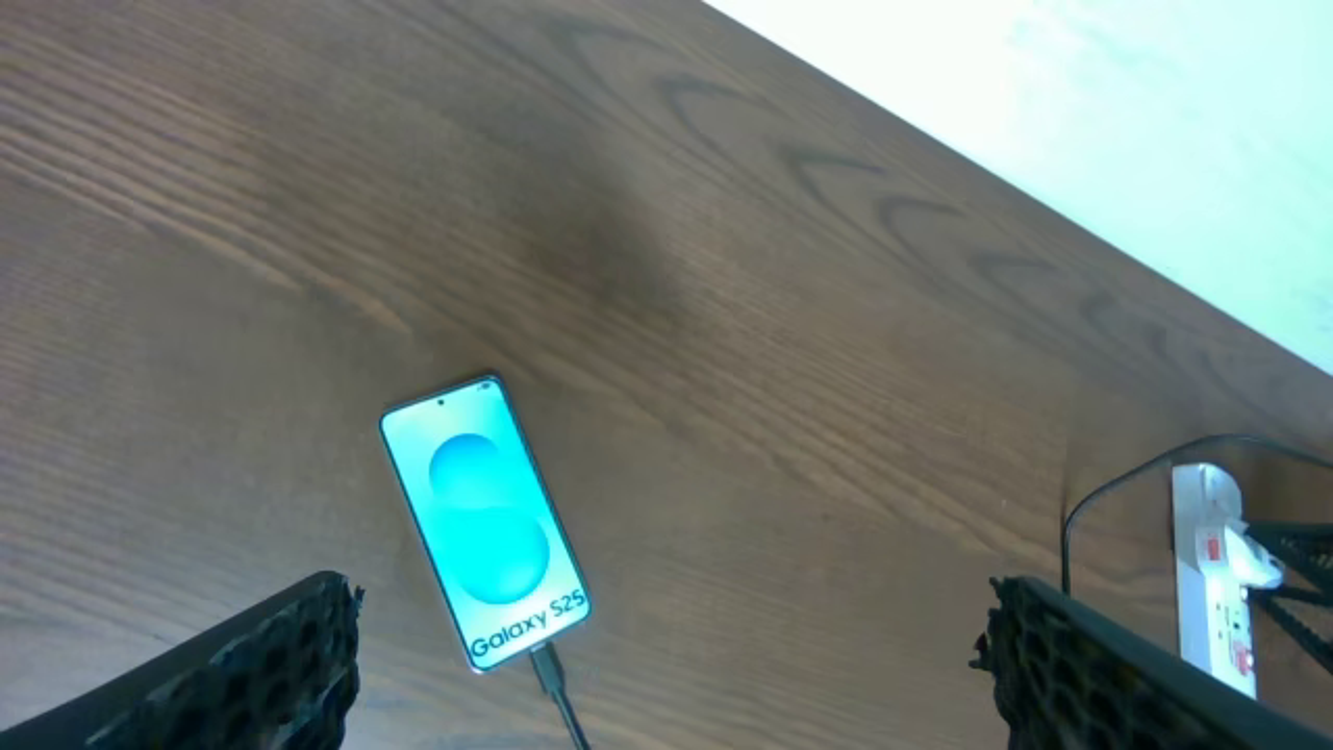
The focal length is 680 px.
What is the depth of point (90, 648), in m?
0.292
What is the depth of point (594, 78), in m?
0.478
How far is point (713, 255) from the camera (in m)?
0.479
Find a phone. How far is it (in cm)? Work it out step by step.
Location: (469, 478)
Edge pixels: (439, 395), (535, 644)
Size in pixels = √((535 − 439)² + (644 − 395)²) = 267 px
True size ≈ 14.3 cm
Distance from the camera = focal length × true size ÷ size in pixels = 680 × 14.3 ÷ 267 = 36.4 cm
